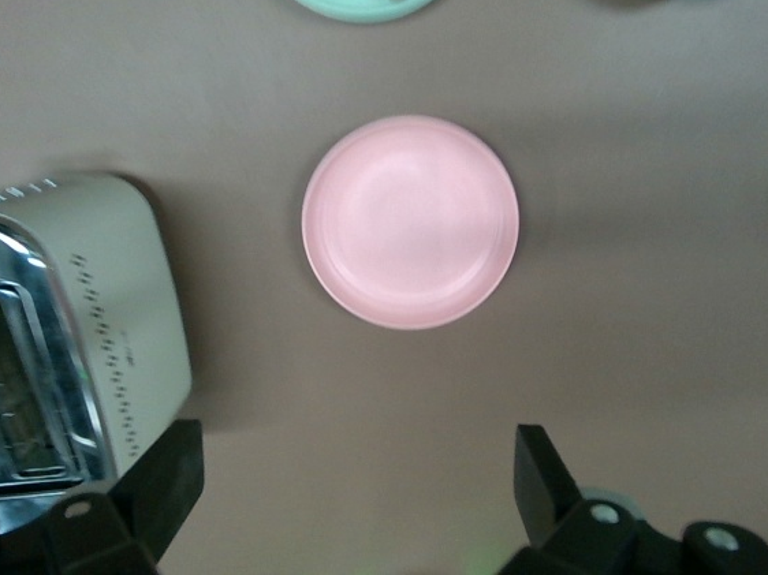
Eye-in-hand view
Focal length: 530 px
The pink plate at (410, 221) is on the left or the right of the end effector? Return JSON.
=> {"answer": "right"}
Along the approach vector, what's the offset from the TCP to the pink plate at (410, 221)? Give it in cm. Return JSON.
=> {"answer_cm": 34.6}
